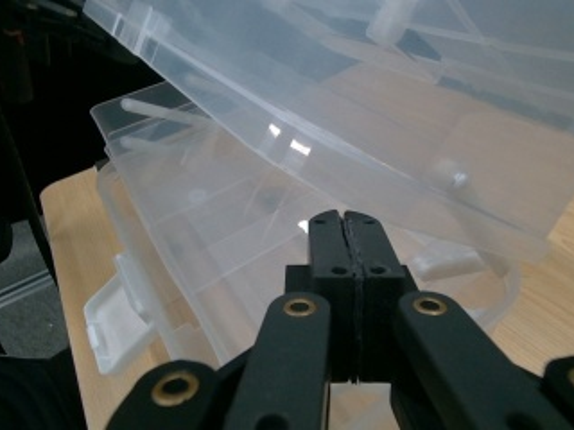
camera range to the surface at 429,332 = 6.2 centimeters.
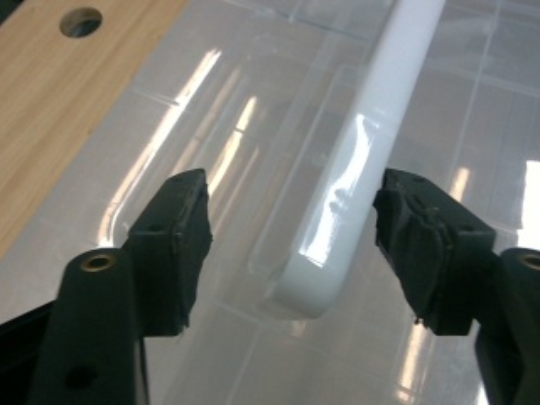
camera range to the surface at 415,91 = 36.6 centimeters.
